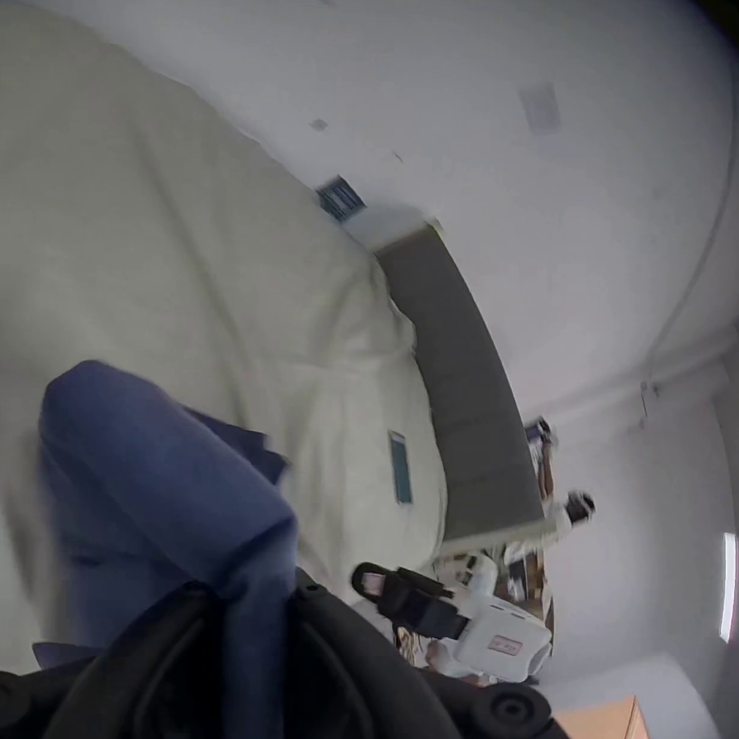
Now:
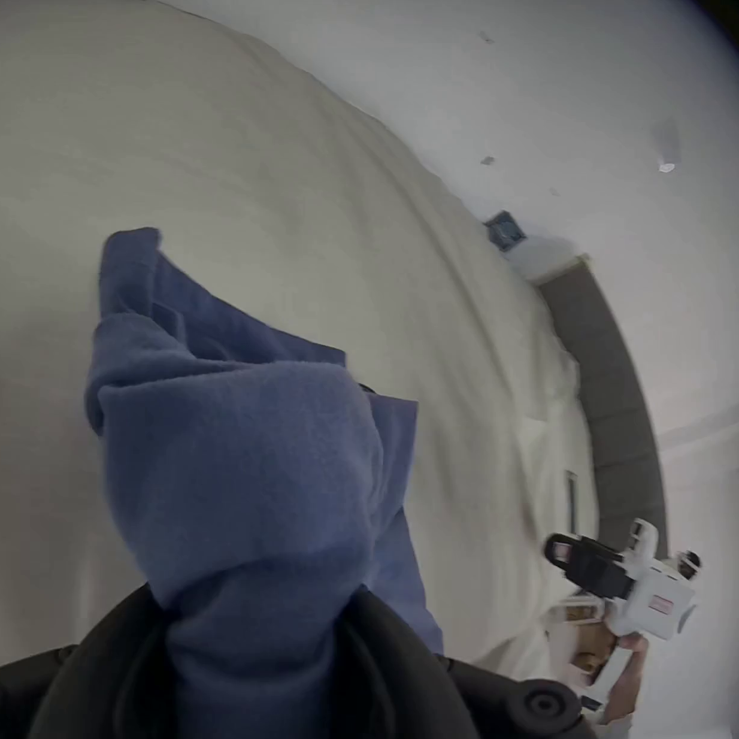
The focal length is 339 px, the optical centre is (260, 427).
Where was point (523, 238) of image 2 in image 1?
[361, 206]
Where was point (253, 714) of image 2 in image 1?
moved
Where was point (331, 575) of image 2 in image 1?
moved
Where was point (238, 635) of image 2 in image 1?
moved
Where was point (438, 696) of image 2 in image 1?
on the gripper
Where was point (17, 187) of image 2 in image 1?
out of view
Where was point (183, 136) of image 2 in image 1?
out of view
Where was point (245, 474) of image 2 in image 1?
moved
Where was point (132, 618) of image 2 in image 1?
on the gripper
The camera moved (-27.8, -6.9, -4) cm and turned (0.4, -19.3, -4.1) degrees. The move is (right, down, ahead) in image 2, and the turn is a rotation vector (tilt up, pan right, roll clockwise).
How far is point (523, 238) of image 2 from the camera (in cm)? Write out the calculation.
Match in image 1: (361, 206)
Lens distortion: too large to triangulate
Depth ≈ 94.0 cm
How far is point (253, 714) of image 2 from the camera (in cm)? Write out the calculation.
Match in image 1: it moved, so can't triangulate
Depth ≈ 6.5 cm
